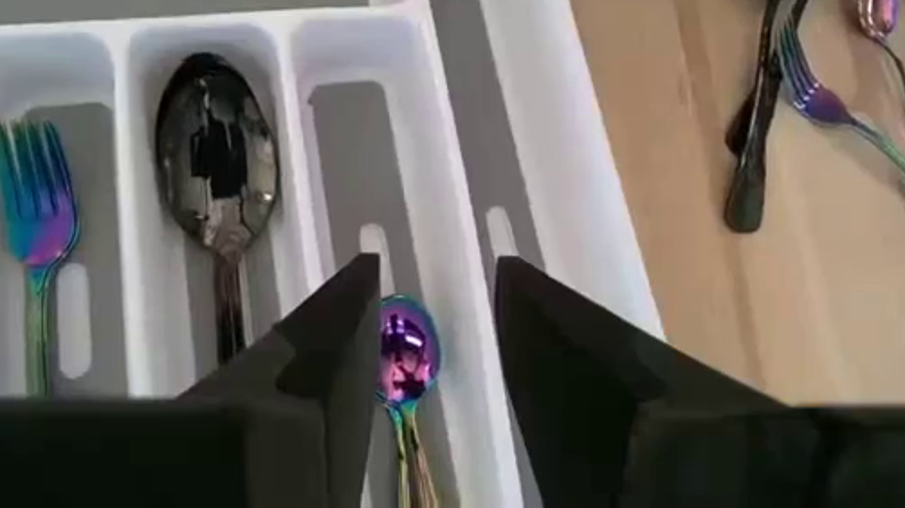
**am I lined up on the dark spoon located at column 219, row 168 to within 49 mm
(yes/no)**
no

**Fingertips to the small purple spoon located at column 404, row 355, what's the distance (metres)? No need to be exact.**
Roughly 0.11 m.

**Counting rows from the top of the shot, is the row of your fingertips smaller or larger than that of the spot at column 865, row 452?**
The row number is smaller for the fingertips.

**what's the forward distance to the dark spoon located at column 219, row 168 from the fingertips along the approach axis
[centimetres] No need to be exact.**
The dark spoon located at column 219, row 168: 11 cm.

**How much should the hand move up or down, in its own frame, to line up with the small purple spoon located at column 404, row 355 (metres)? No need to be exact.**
Move 0.08 m down.

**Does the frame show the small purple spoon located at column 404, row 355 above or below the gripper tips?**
In the frame, the small purple spoon located at column 404, row 355 is below the gripper tips.

